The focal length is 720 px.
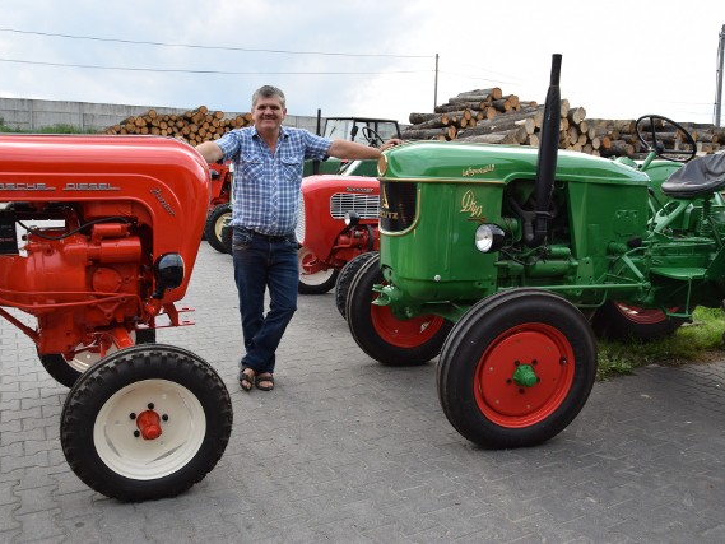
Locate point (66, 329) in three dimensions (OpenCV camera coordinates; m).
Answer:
(-1.36, 0.26, 3.33)

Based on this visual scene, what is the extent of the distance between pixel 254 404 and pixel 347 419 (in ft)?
1.89

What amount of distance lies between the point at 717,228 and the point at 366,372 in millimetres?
2514

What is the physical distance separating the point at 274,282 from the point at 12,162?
179cm

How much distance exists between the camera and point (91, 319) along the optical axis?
3.35m

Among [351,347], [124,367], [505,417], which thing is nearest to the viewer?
[124,367]

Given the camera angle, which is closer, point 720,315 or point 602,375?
point 602,375

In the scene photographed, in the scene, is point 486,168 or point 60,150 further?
point 486,168

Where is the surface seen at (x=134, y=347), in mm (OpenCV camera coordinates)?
(-925, 305, 2937)

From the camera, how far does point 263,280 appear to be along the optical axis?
441cm

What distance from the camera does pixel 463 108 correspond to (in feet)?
39.0

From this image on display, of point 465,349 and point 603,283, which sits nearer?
point 465,349

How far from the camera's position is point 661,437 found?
12.4ft

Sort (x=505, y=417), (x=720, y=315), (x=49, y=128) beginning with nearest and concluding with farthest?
(x=505, y=417), (x=720, y=315), (x=49, y=128)

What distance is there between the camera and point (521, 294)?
3455 millimetres

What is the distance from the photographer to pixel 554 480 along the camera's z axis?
127 inches

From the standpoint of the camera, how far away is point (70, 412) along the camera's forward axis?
281 cm

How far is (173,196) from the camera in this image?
320 centimetres

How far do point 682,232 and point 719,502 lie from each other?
2445mm

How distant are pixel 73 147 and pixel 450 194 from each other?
181cm

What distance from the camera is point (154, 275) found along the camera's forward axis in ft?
10.9

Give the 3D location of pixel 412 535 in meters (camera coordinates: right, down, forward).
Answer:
(0.19, 1.00, 2.75)

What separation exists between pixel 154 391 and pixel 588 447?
2108 mm
